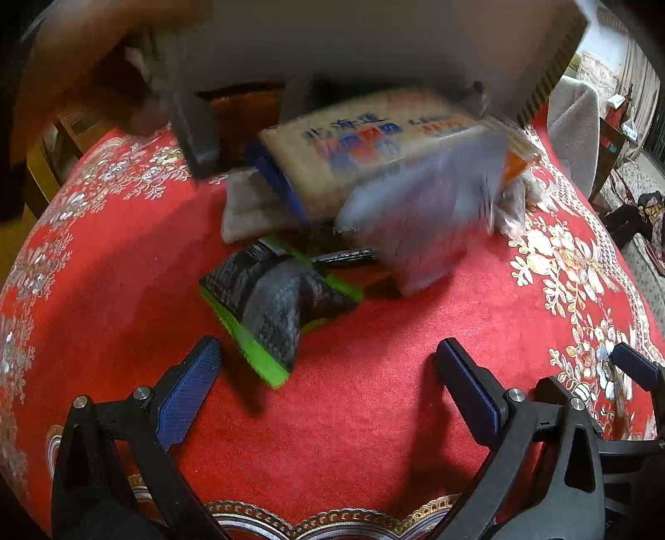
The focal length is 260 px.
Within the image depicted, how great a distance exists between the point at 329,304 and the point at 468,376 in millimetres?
67

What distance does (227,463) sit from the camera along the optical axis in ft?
0.268

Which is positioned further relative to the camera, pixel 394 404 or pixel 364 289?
pixel 364 289

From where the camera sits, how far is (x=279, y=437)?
0.091 meters

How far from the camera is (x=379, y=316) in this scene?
125 millimetres

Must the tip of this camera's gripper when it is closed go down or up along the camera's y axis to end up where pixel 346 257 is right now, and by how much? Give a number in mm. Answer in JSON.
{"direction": "up", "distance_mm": 43}

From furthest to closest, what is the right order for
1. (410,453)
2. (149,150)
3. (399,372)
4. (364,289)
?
(149,150)
(364,289)
(399,372)
(410,453)

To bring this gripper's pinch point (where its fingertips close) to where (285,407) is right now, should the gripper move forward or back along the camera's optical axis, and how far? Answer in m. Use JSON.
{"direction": "back", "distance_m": 0.032}

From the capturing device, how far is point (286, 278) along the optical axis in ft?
0.325

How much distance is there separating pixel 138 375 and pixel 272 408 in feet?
0.253

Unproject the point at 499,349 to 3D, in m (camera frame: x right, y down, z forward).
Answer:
(0.092, 0.042, 0.111)

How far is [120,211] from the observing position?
0.583ft

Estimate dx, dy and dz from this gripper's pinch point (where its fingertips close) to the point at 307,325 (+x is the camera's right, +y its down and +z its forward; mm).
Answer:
(-9, -10, -15)

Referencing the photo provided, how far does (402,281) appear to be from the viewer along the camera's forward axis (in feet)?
0.383

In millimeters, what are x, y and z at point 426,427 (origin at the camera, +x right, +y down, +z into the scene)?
(43, 68, 92)

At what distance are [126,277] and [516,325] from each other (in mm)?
250

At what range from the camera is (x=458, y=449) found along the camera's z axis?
0.276 ft

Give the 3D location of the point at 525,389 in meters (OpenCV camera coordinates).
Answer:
(0.105, 0.063, 0.096)

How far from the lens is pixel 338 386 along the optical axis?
10.5 centimetres

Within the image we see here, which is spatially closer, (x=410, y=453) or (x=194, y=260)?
(x=410, y=453)

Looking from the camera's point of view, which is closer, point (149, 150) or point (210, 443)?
point (210, 443)

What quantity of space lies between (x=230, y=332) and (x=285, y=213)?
0.220 ft

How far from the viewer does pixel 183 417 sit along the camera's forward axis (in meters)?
0.070

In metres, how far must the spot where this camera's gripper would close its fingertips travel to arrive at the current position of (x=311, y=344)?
0.017

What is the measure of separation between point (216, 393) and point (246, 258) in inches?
2.51

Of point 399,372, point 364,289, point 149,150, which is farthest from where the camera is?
point 149,150
